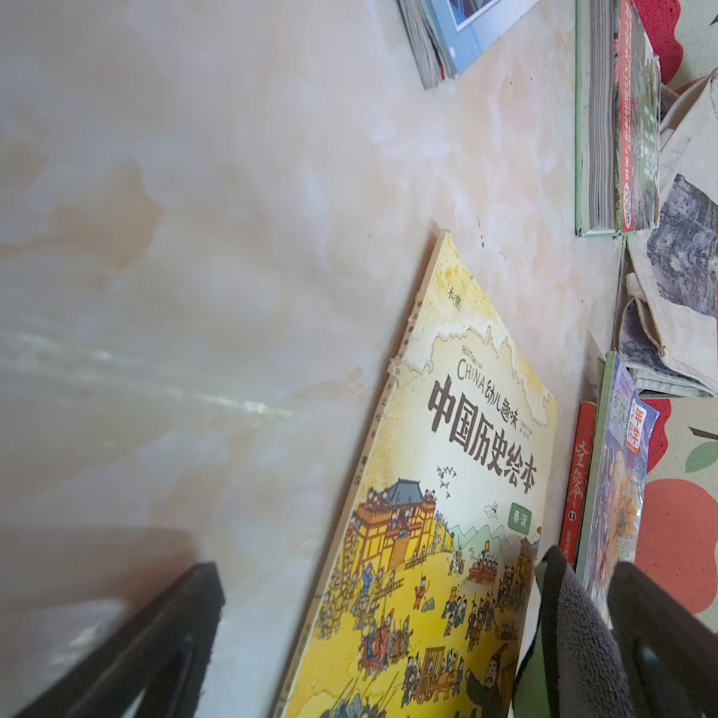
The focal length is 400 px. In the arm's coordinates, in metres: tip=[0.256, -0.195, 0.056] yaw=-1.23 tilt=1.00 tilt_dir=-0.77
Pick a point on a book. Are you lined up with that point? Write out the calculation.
Book: pixel (407, 644)
Spot straight below the gripper: (297, 524)
Error right in the image ≈ 0.045 m
Error up in the image ≈ -0.064 m
Image right, in the arm's axes = (cos(yaw), sin(yaw)) = (cos(-1.23), sin(-1.23)) = (0.334, -0.942)
Image up, in the arm's axes = (-sin(yaw), cos(yaw)) = (0.942, 0.334)
Move = error right * image right + error up * image up = 0.045 * (0.334, -0.942) + (-0.064) * (0.942, 0.334) = (-0.045, -0.064) m
Goal = tip + move = (0.256, -0.195) + (-0.045, -0.064) = (0.211, -0.259) m
Distance to move = sqrt((-0.045)^2 + (-0.064)^2) = 0.078 m
Lined up (within 0.02 m)? 0.078 >= 0.02, so no
